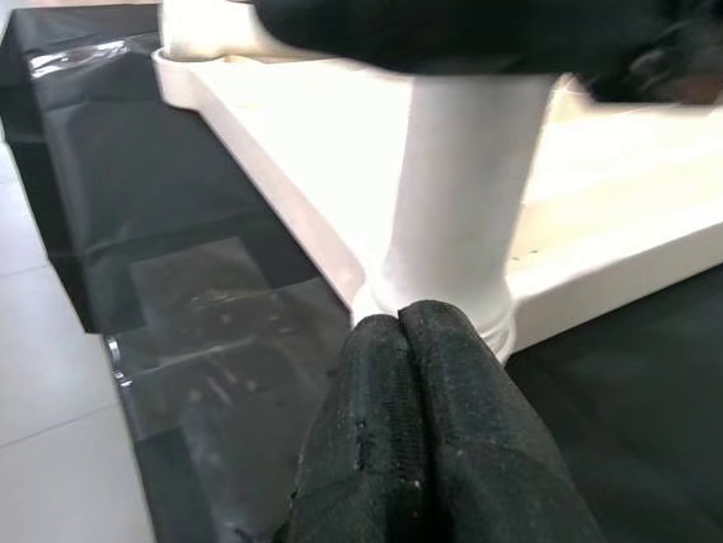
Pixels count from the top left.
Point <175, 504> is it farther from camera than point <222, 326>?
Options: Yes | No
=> No
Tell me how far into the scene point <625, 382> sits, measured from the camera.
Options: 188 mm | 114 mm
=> 188 mm
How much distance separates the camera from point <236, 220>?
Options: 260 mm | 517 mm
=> 260 mm
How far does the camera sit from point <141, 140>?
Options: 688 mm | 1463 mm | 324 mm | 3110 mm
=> 324 mm
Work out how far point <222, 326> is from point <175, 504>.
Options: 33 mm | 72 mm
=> 72 mm
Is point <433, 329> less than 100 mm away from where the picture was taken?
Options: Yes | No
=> Yes
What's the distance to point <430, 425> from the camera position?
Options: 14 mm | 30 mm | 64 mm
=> 64 mm
